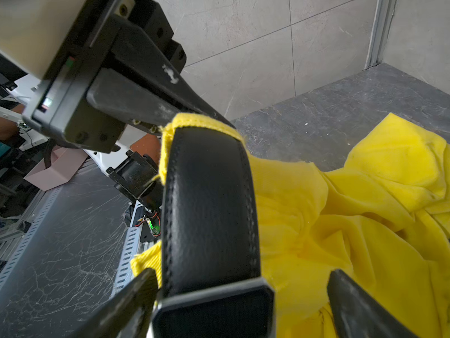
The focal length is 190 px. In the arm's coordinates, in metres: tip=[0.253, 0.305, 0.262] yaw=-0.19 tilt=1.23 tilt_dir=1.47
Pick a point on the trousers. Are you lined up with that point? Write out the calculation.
Trousers: pixel (350, 234)
Spot straight below the gripper: (286, 333)
Gap right in the picture ~ 0.105 m
Gap up in the picture ~ 0.090 m
Picture right, in the arm's axes = (cos(yaw), sin(yaw)) = (cos(-0.19), sin(-0.19)) = (0.982, -0.189)
Picture up, in the arm's axes = (-sin(yaw), cos(yaw)) = (0.189, 0.982)
Move = gap right * picture right + gap up * picture up = 0.105 * (0.982, -0.189) + 0.090 * (0.189, 0.982) = (0.120, 0.069) m
New position = tip + move = (0.253, 0.305) + (0.120, 0.069) = (0.373, 0.374) m
Length of the move = sqrt(0.120**2 + 0.069**2) = 0.138 m
Lined up (within 0.02 m)? 0.138 >= 0.02, so no
